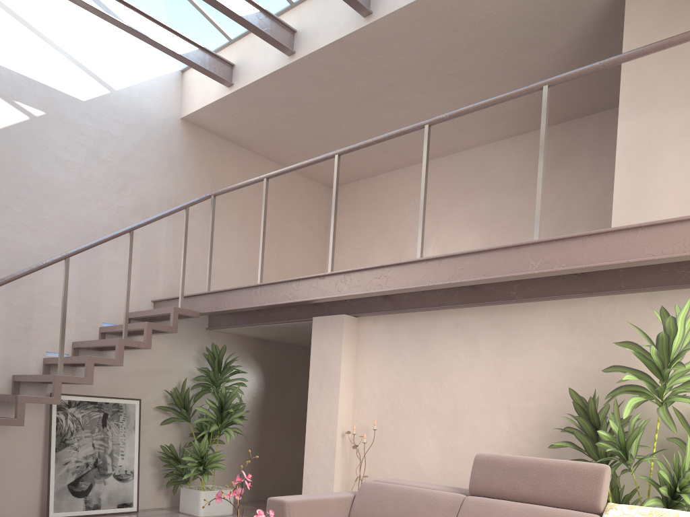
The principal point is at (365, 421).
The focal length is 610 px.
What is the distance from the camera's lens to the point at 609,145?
19.4 feet

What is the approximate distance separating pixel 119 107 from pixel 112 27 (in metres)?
0.75

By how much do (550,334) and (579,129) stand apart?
10.0 ft

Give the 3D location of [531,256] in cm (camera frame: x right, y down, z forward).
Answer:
(100, -99, 367)

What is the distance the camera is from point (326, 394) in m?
5.50

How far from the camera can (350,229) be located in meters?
8.14

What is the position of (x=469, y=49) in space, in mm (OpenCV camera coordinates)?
(869, -3122, 5120)

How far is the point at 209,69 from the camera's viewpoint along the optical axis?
585cm

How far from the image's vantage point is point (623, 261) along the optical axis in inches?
129

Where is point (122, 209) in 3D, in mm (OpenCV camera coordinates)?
(-2470, -2165, 6216)

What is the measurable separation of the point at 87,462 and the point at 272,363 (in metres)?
2.67

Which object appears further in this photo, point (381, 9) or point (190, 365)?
point (190, 365)

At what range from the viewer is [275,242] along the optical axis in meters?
7.73

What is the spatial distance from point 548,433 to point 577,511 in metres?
1.20

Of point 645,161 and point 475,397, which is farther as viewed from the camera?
point 475,397

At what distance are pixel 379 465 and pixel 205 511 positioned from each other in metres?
2.07

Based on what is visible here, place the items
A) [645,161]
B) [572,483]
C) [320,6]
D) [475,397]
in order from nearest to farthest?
1. [572,483]
2. [645,161]
3. [475,397]
4. [320,6]

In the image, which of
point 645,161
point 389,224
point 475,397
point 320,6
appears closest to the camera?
point 645,161

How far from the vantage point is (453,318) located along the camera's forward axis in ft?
16.0

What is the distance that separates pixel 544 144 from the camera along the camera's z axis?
3647mm

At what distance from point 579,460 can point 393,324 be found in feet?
7.00

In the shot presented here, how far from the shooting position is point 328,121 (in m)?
6.52
